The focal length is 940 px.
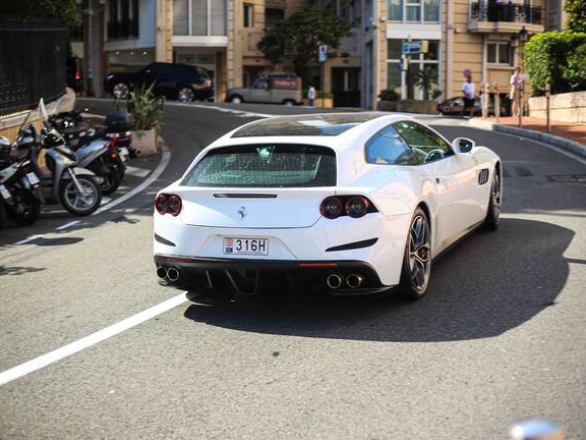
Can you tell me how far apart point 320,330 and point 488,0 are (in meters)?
48.7

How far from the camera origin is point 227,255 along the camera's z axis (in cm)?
625

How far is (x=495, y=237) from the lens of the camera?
9.44 m

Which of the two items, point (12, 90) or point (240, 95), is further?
point (240, 95)

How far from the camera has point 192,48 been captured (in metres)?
55.2

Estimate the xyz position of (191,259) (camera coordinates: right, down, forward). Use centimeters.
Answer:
(-69, 27, 637)

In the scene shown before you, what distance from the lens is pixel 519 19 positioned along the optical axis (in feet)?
175

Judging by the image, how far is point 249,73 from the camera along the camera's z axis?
56.8 meters

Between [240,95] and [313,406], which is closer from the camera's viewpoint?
[313,406]

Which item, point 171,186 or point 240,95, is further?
point 240,95

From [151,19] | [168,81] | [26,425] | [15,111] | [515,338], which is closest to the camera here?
[26,425]

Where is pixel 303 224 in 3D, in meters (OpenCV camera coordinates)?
(0.07, 0.03, 6.11)

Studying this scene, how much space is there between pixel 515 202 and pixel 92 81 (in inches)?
1915

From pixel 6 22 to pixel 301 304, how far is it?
12914mm

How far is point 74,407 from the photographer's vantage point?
471cm

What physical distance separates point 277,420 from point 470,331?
1919mm

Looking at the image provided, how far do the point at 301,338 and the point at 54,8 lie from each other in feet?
68.8

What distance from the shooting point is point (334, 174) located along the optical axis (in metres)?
6.33

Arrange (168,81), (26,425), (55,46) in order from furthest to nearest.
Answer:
1. (168,81)
2. (55,46)
3. (26,425)

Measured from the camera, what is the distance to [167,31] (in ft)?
176

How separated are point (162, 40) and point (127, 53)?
4.69m

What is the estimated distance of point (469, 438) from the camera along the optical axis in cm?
413

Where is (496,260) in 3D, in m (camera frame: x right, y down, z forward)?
(1.80, 0.35, 8.25)
